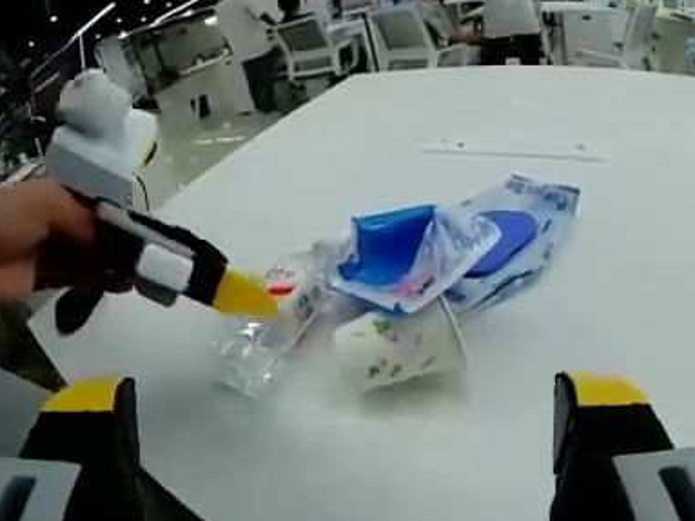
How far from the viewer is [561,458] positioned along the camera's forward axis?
0.249 ft

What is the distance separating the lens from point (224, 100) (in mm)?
4514

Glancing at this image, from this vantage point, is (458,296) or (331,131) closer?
(458,296)

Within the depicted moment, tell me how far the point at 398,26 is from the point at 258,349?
8.110ft

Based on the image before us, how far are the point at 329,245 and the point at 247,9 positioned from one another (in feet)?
11.185

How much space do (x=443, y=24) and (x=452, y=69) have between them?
1543 millimetres

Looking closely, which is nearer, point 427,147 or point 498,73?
point 427,147

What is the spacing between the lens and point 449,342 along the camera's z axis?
0.242m

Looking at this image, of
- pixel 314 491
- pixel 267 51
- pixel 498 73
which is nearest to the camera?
pixel 314 491

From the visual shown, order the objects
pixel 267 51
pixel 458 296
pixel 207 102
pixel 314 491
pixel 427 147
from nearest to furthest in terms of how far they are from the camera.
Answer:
pixel 314 491
pixel 458 296
pixel 427 147
pixel 267 51
pixel 207 102

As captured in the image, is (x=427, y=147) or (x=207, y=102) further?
(x=207, y=102)

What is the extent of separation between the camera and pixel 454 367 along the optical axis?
0.277m

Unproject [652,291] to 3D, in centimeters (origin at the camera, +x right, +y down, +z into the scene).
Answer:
(27.2, 3.6, 26.4)

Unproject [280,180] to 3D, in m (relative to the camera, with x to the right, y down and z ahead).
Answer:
(-0.112, -0.132, 0.623)

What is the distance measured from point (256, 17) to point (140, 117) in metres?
3.443

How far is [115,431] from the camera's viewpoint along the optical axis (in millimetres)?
74

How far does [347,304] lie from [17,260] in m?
0.278

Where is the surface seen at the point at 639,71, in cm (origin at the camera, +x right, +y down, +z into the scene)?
(79.4, -47.7, 71.6)

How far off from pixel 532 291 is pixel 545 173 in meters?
0.220

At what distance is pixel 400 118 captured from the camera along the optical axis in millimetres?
728

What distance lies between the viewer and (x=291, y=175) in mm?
628

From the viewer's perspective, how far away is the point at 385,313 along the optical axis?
10.14 inches

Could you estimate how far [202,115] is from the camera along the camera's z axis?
455.8 cm
